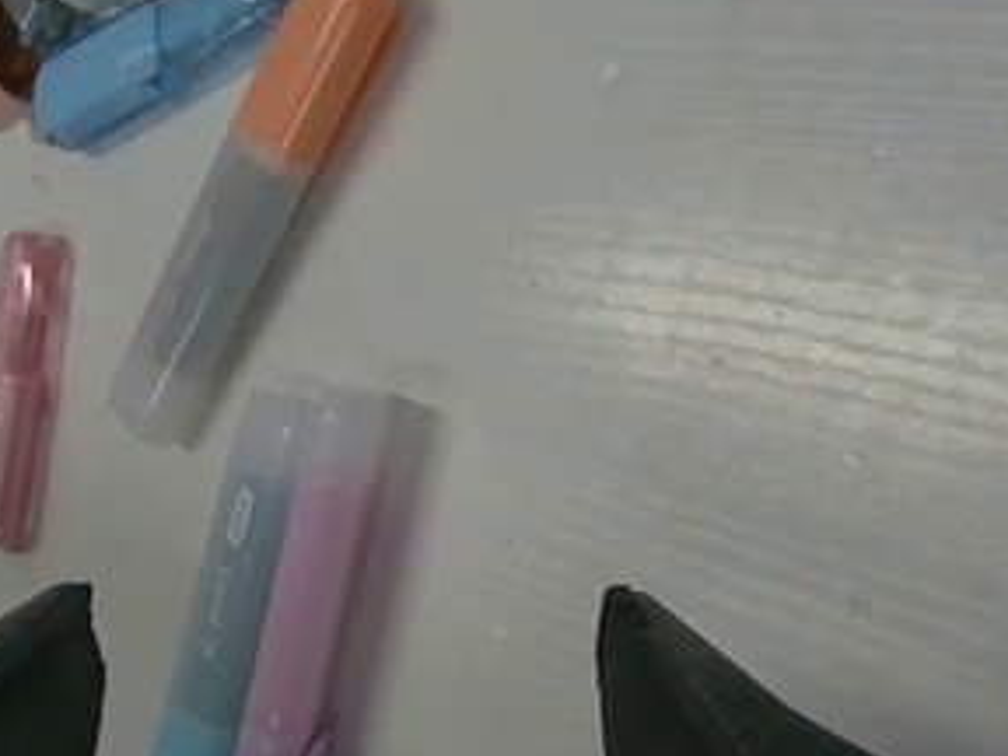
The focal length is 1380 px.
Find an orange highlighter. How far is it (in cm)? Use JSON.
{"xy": [334, 33], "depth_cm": 28.3}
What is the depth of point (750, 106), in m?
0.239
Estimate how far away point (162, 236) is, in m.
0.338
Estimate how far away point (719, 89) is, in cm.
24.4
